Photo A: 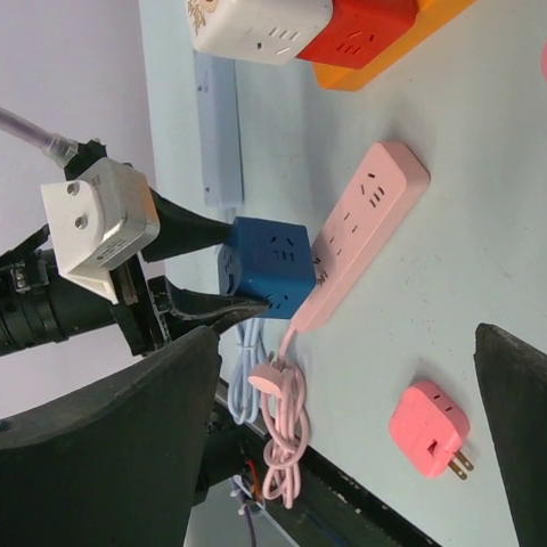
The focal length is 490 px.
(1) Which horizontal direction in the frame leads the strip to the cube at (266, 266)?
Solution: Left.
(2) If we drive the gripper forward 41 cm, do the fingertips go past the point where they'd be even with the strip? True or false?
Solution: True.
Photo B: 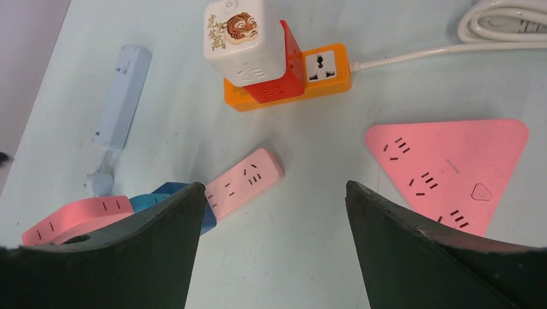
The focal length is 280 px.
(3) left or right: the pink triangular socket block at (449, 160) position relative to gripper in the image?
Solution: Right.
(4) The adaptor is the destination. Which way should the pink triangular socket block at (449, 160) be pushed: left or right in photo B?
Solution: Left.
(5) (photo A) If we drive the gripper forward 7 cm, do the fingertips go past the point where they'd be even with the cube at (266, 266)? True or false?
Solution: False.
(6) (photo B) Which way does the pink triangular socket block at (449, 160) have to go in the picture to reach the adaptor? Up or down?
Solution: Up.
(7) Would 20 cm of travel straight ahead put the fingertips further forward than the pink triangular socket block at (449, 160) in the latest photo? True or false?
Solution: True.
